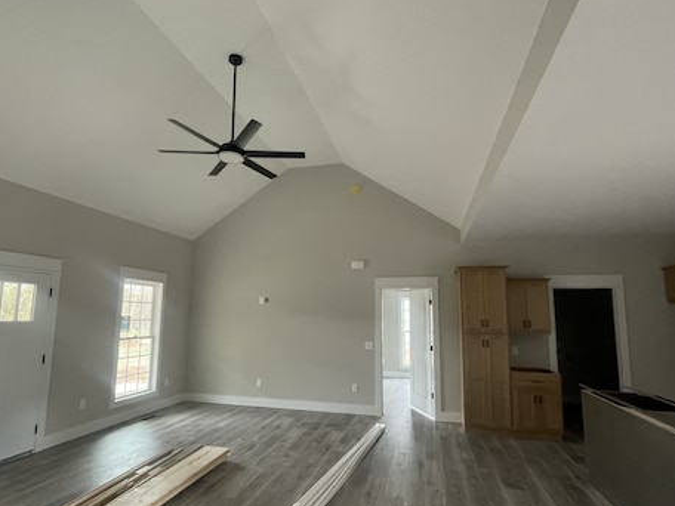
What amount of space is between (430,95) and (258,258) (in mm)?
4438

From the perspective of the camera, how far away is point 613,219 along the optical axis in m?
4.60

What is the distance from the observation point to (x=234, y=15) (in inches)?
122

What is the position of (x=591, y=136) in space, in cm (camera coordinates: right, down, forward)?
(162, -74, 250)

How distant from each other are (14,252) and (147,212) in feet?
6.34

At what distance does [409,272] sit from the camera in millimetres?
6034

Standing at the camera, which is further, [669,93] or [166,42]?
[166,42]

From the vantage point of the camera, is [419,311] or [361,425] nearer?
[361,425]

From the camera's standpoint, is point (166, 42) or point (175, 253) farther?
point (175, 253)

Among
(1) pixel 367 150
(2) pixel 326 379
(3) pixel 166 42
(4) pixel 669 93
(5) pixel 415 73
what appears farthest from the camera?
(2) pixel 326 379

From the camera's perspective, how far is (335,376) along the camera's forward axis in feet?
19.7

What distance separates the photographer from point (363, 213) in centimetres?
630

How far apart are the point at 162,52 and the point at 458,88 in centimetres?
274

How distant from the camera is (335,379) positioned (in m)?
6.01

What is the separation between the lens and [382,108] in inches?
140

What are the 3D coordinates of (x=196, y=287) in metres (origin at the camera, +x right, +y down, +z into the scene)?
(-2.68, 0.66, 6.78)

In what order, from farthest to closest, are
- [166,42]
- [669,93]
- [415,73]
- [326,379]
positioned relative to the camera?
[326,379], [166,42], [415,73], [669,93]

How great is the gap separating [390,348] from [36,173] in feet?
27.7

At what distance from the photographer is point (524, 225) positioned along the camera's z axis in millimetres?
4902

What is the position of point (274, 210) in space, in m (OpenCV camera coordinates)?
(-1.16, -0.75, 6.65)

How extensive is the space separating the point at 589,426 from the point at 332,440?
2.77 metres

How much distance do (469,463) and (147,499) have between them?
3.18 metres

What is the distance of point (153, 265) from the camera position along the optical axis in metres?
5.86
